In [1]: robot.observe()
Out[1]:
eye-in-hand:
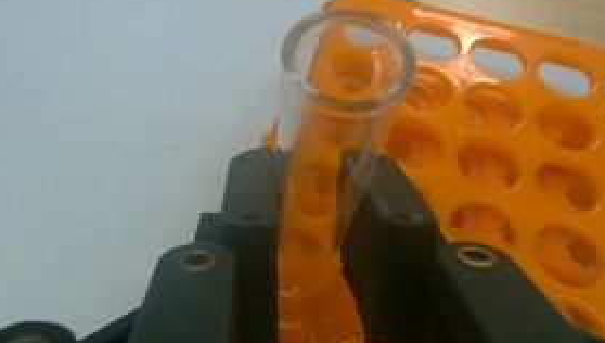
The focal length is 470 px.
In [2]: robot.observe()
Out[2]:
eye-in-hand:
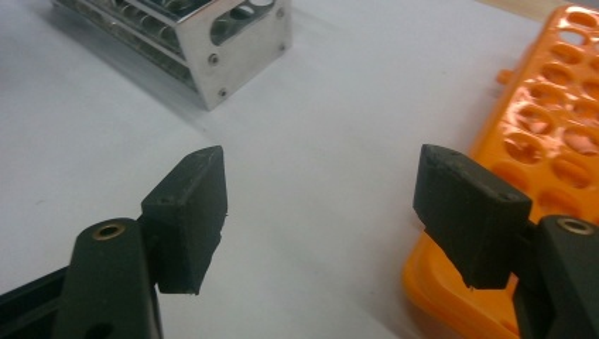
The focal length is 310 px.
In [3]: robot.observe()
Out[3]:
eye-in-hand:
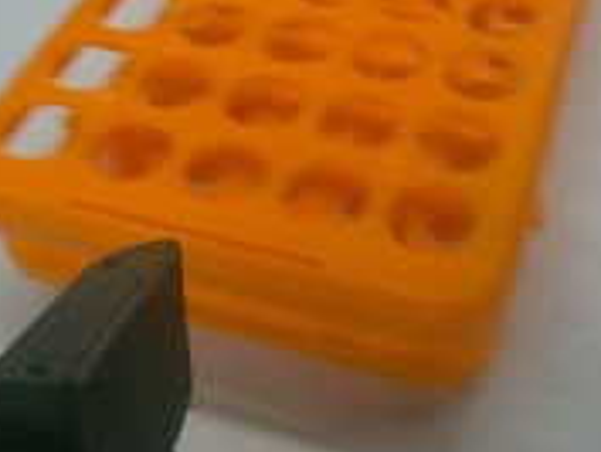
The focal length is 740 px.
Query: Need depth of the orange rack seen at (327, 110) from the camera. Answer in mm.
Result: 168 mm
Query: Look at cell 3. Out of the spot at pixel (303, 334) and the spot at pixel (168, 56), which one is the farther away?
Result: the spot at pixel (168, 56)
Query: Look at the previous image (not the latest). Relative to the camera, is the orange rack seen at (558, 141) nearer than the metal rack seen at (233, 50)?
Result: yes
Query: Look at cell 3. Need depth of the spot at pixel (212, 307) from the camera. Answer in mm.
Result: 159 mm
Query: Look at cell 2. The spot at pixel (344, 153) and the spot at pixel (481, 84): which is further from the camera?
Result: the spot at pixel (481, 84)
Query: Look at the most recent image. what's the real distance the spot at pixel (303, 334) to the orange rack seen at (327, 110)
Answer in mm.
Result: 50 mm
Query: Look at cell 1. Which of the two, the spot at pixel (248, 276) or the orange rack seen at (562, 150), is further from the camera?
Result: the orange rack seen at (562, 150)
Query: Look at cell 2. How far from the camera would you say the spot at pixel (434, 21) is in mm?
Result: 292 mm
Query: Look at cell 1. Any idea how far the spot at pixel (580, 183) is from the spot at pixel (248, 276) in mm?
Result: 110 mm
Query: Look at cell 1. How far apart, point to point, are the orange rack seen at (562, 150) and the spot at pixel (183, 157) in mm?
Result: 132 mm
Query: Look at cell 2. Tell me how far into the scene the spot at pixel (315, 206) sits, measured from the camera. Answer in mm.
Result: 190 mm
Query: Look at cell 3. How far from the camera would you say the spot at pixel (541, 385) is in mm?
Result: 173 mm
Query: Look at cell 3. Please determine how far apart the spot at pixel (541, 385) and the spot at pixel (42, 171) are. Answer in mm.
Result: 124 mm
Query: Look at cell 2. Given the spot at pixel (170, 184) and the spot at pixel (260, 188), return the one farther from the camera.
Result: the spot at pixel (260, 188)
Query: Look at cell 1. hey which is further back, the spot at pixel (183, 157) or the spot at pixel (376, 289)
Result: the spot at pixel (183, 157)
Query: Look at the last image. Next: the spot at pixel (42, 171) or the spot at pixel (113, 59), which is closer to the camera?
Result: the spot at pixel (42, 171)
